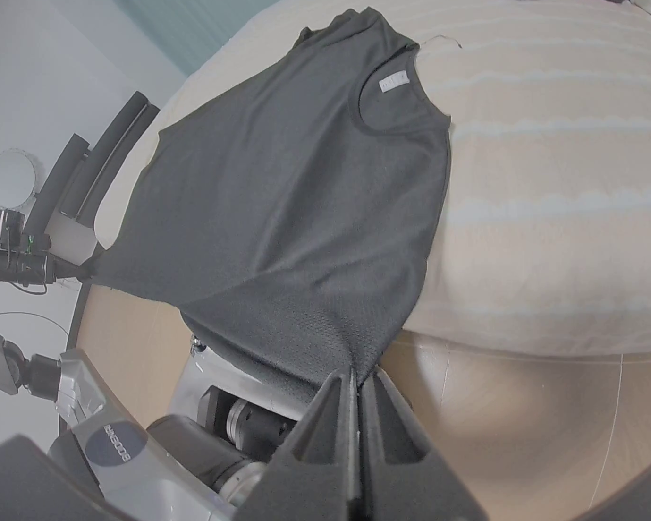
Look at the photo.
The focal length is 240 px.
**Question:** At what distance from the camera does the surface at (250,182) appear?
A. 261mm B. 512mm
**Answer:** A

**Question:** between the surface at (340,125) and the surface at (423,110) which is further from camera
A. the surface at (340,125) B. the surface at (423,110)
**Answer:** A

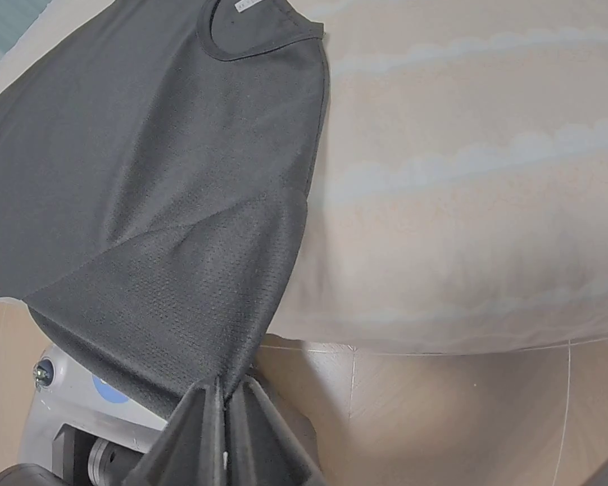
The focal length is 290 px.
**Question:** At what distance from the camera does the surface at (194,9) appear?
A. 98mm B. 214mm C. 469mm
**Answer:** B

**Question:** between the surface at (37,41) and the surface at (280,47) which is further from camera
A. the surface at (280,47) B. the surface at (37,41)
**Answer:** B

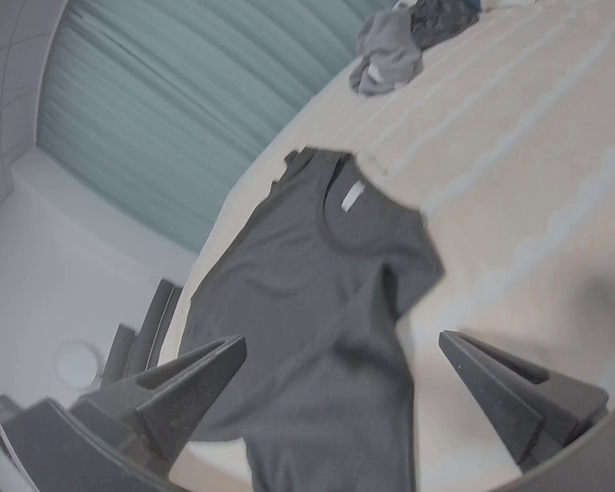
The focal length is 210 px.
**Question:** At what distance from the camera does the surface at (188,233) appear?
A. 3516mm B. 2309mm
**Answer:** B

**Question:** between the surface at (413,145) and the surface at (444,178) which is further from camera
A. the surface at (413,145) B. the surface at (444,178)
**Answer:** A

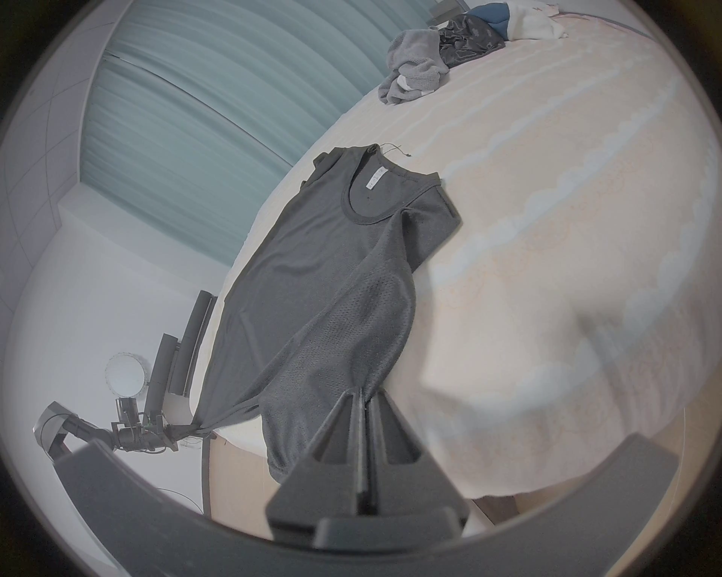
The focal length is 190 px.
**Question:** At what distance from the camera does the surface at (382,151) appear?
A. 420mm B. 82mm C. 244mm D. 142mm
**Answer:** C

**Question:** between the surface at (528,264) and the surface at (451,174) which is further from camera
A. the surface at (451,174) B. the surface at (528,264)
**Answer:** A

